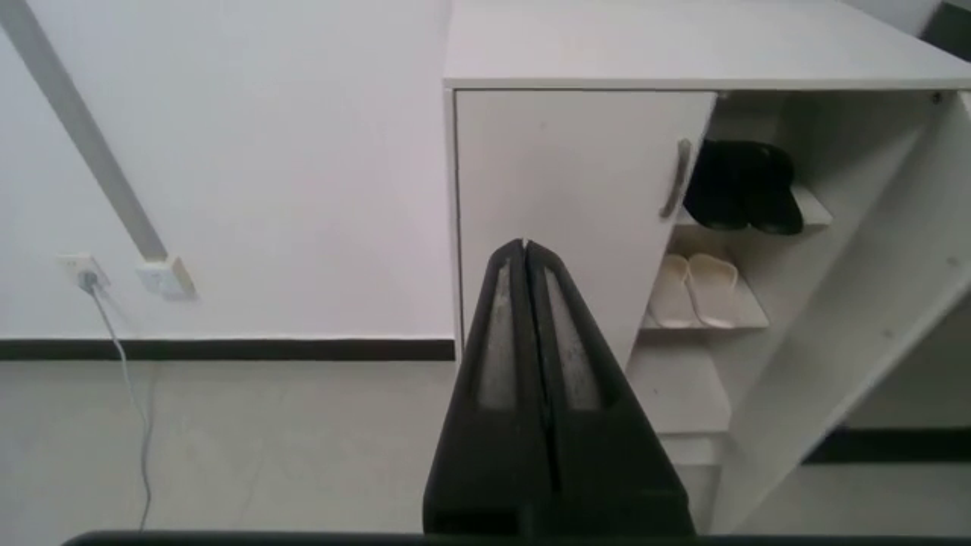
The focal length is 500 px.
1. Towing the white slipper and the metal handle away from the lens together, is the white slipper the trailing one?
no
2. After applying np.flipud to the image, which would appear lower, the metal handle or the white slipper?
the metal handle
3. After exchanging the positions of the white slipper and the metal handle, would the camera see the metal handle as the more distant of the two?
yes
